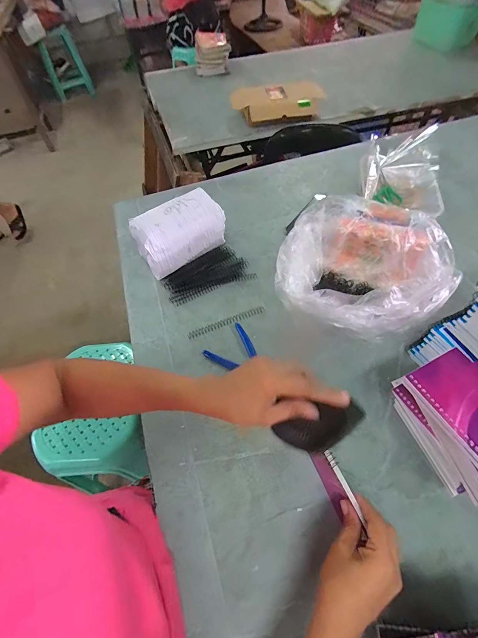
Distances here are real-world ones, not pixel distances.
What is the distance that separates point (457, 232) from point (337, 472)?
0.630 meters

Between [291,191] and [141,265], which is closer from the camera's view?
[141,265]

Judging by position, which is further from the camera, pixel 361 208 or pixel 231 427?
pixel 361 208

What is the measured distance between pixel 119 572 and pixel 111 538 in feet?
0.083

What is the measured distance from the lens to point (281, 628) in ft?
1.119

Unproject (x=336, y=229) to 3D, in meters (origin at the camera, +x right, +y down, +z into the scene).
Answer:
(0.192, -0.176, 0.595)

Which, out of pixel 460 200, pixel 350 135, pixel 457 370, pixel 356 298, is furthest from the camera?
pixel 350 135

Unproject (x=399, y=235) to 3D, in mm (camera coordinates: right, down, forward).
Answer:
(267, -138, 502)

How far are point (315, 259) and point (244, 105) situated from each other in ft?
3.557

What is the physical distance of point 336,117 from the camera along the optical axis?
1.336 metres

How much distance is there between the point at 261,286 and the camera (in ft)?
2.041

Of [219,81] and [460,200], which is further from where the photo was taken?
[219,81]

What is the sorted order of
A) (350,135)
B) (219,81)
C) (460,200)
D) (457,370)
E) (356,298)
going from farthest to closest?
(219,81) > (350,135) > (460,200) > (356,298) > (457,370)

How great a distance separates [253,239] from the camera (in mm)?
727

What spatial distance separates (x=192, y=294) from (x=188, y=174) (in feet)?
2.768

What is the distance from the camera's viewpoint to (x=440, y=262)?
1.636ft

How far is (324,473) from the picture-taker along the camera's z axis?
1.262 feet

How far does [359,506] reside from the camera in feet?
1.088

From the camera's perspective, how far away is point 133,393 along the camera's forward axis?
345 millimetres

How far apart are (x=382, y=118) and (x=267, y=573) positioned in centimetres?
173.7

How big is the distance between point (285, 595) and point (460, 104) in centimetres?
201.4

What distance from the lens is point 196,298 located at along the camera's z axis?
61.9 cm

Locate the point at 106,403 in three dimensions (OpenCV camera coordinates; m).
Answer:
(-0.153, 0.098, 0.350)
